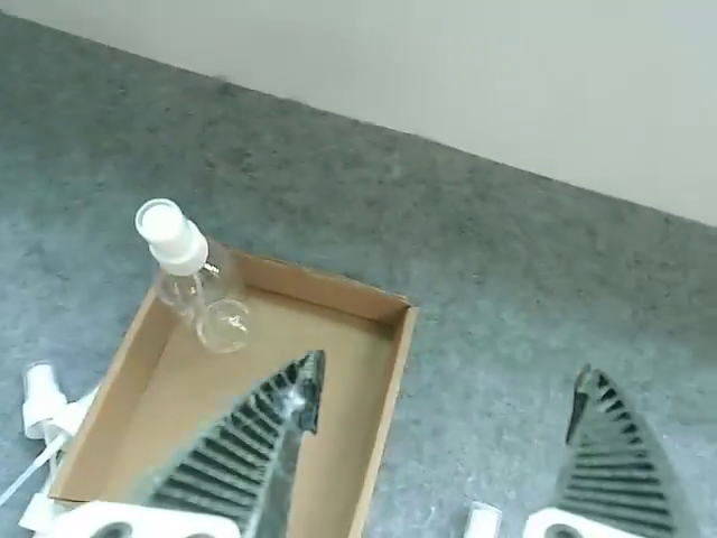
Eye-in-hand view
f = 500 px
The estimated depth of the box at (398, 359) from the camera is 28.5cm.
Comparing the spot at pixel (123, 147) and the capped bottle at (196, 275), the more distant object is the spot at pixel (123, 147).
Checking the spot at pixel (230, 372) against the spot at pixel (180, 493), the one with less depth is the spot at pixel (180, 493).
